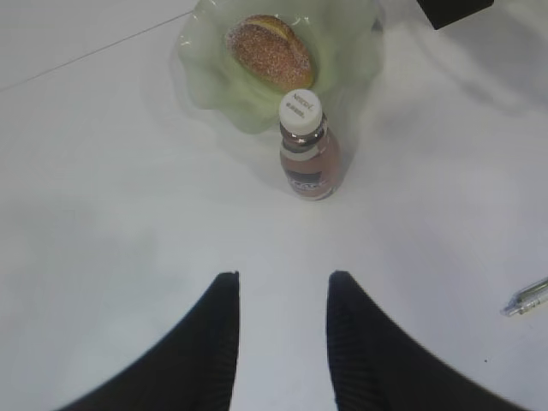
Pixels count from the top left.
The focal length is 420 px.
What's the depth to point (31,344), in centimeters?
46.7 cm.

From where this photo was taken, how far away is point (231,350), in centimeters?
10.3 cm.

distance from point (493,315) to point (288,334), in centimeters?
19.3 cm.

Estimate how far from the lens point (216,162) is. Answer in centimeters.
49.0 cm.

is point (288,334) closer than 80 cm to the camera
Yep.

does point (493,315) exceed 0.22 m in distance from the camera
Yep.

